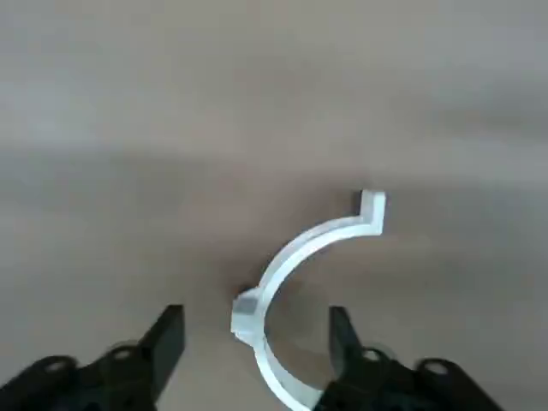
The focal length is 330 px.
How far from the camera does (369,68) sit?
184 mm

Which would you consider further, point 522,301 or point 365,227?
point 522,301

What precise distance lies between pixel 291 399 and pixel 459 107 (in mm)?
192

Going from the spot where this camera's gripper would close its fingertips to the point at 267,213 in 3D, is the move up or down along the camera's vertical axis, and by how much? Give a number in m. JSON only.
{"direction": "up", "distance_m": 0.049}

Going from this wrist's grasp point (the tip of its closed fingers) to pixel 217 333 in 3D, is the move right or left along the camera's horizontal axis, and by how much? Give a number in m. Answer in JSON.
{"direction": "left", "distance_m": 0.026}

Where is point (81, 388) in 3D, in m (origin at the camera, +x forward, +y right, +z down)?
(0.096, -0.056, 0.052)

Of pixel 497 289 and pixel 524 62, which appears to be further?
pixel 497 289

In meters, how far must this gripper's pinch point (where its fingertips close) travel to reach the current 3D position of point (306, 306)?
0.053

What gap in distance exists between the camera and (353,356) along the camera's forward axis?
0.104 m

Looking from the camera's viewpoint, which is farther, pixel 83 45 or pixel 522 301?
pixel 522 301

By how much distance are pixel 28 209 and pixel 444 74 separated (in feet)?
0.799

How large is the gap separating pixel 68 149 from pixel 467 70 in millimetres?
224

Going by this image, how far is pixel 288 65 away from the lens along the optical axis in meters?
0.179

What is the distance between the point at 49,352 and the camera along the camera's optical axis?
0.195 m

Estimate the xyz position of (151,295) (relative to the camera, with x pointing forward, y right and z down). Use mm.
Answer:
(192, -72, 50)

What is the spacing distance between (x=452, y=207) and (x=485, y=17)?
0.349 feet

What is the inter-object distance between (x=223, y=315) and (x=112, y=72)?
0.147 meters

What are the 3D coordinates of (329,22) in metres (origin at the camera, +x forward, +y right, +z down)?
(0.178, 0.029, -0.101)

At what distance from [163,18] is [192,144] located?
0.212ft

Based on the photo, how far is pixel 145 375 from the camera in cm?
9.3

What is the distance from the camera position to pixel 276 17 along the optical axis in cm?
17.3

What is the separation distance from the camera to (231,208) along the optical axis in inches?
7.34

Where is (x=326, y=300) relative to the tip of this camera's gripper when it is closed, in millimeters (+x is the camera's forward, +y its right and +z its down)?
(46, 39, 4)

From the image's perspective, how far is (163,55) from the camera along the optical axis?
6.74 inches

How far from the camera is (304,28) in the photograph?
177 millimetres
